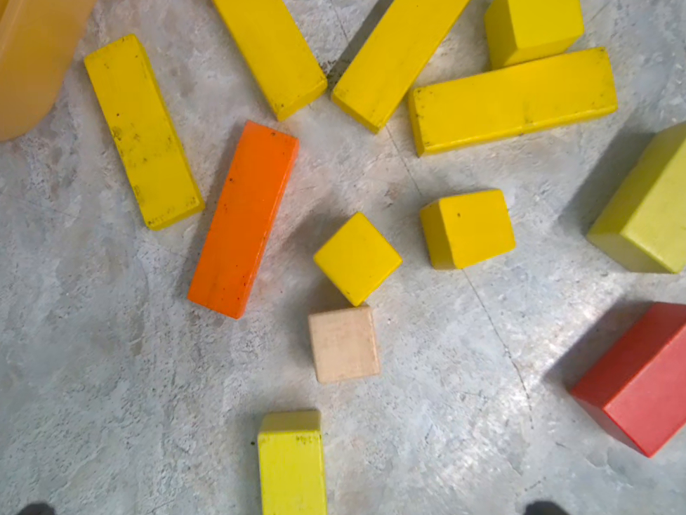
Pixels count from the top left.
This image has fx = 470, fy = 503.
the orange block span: 3.4 inches.
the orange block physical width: 1.1 inches.
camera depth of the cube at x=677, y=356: 7.8 inches.
